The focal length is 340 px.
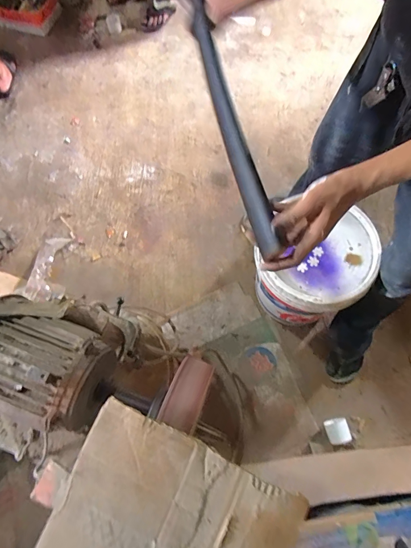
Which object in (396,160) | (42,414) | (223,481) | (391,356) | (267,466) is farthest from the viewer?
(391,356)

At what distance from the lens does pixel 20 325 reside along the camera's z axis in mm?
448

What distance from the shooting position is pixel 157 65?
163.7cm

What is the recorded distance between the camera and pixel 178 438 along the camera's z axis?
1.095 feet

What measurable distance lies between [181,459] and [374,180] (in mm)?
360

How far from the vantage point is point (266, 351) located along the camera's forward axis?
1.108m

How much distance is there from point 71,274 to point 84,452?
3.285 feet

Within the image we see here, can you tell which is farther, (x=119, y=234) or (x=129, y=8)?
(x=129, y=8)

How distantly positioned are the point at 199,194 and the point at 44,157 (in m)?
0.702

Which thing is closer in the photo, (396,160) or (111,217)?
(396,160)

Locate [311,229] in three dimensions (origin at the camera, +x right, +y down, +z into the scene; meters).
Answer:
(0.129, -0.054, 0.399)

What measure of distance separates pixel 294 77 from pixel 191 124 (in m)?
0.562

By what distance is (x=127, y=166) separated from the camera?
141.0 centimetres

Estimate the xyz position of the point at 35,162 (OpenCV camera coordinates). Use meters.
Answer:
(-0.724, -0.478, 1.453)

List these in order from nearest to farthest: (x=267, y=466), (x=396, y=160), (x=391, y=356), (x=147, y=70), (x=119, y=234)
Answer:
(x=396, y=160) → (x=267, y=466) → (x=391, y=356) → (x=119, y=234) → (x=147, y=70)

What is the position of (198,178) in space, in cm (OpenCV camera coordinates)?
(-2.6, -39.0, 135.8)

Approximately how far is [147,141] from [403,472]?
140.3 centimetres

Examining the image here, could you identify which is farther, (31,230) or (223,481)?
(31,230)

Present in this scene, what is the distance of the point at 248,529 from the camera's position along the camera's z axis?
1.033 ft

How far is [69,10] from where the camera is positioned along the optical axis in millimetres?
1866

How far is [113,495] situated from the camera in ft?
1.079

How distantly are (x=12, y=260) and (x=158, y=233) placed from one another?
1.789ft

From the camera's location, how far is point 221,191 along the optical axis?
131.3 cm
